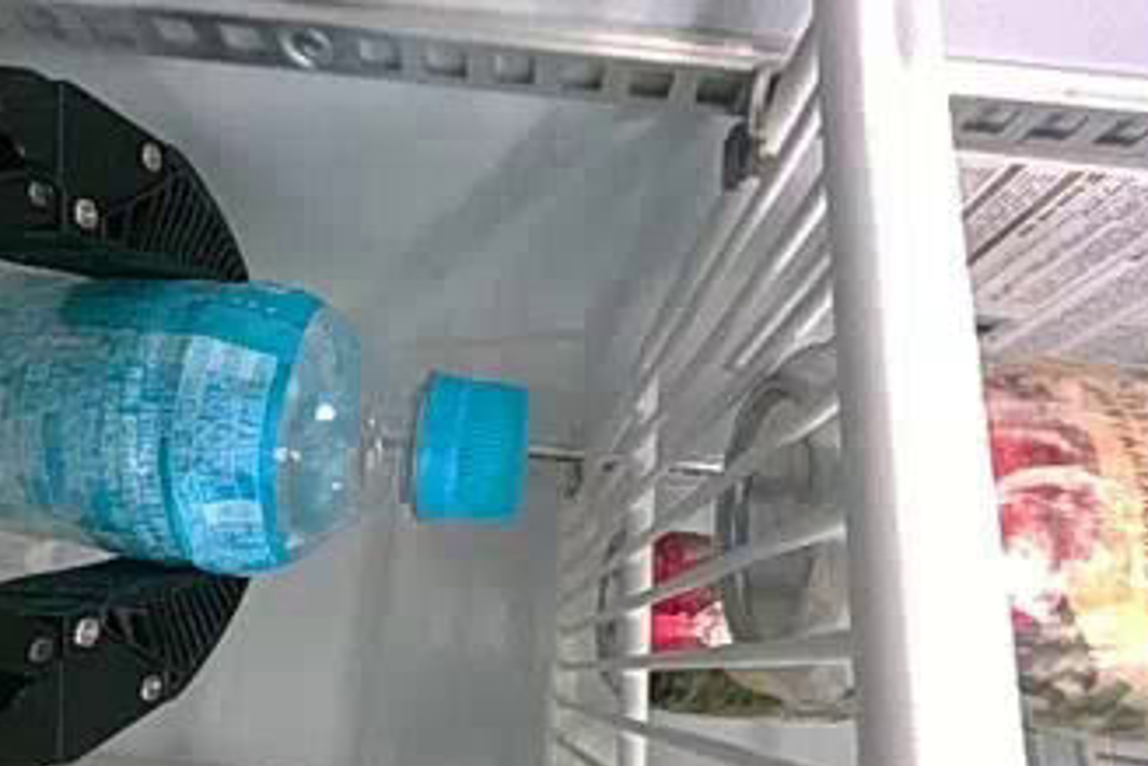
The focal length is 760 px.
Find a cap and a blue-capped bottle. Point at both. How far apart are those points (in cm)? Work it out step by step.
Cap: pixel (474, 410), depth ~ 17.1 cm
Blue-capped bottle: pixel (162, 421), depth ~ 14.5 cm
Gap in the image plane ~ 5.9 cm
Depth gap = 17.1 - 14.5 = 2.6 cm
Straight-line distance = sqrt(gap in the image plane**2 + depth gap**2) = sqrt(5.9**2 + 2.6**2) = 6.4 cm
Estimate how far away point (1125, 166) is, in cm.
16.8
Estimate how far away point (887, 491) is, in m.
0.080
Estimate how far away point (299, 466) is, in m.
0.154
